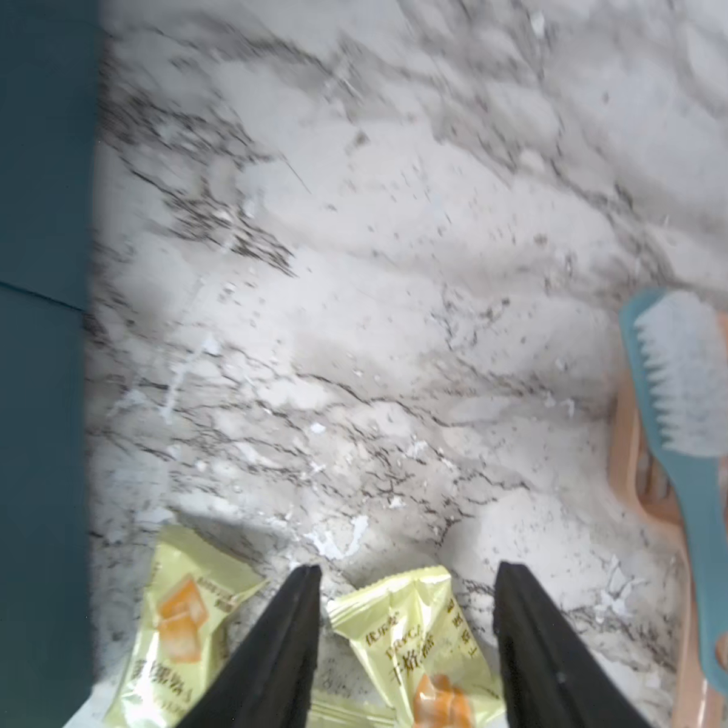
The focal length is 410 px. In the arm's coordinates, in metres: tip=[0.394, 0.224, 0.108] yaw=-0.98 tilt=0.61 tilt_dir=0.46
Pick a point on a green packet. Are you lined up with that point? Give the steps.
Green packet: at (401, 620)
Where the gripper would land if lowered straight down: (379, 510)
Gap right in the picture ~ 0.008 m
Gap up in the picture ~ -0.034 m
Picture right, in the arm's axes = (cos(yaw), sin(yaw)) = (cos(-0.98), sin(-0.98)) = (0.557, -0.830)
Picture up, in the arm's axes = (-sin(yaw), cos(yaw)) = (0.830, 0.557)
Move = gap right * picture right + gap up * picture up = 0.008 * (0.557, -0.830) + (-0.034) * (0.830, 0.557) = (-0.024, -0.026) m
Target = tip + move = (0.394, 0.224) + (-0.024, -0.026) = (0.370, 0.198) m
Distance to move = sqrt((-0.024)**2 + (-0.026)**2) = 0.035 m
Lined up (within 0.02 m)? 0.035 >= 0.02, so no
